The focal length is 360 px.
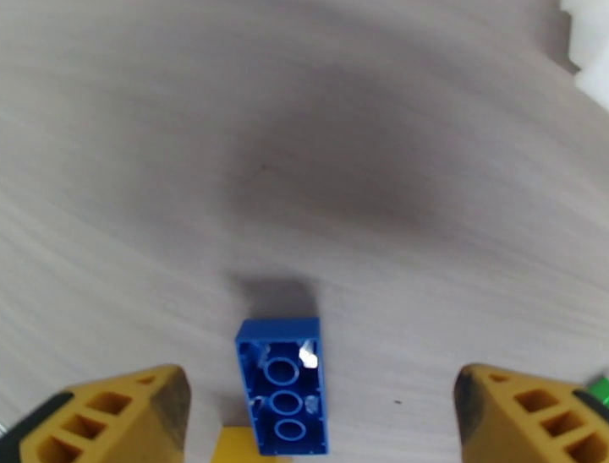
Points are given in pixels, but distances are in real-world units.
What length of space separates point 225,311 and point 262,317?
0.053 ft

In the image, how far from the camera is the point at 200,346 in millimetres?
150

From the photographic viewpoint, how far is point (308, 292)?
0.143 m

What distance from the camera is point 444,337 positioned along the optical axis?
14.5 cm

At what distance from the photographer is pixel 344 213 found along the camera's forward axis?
13.7cm

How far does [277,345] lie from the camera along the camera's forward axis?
5.11 inches

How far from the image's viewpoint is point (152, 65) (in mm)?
128

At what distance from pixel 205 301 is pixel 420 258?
3.61 inches

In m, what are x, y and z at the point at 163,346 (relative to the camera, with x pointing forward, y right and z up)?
(0.151, -0.067, -0.055)

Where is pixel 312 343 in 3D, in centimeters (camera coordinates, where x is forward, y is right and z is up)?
(13.1, 0.3, -4.3)

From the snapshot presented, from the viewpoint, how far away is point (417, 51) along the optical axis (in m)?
0.124

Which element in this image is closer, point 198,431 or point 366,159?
point 366,159

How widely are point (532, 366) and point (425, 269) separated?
9.3 cm

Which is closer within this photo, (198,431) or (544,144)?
(544,144)

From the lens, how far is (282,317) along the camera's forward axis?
5.73 inches

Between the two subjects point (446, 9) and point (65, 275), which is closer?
point (446, 9)

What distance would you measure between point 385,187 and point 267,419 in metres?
0.110
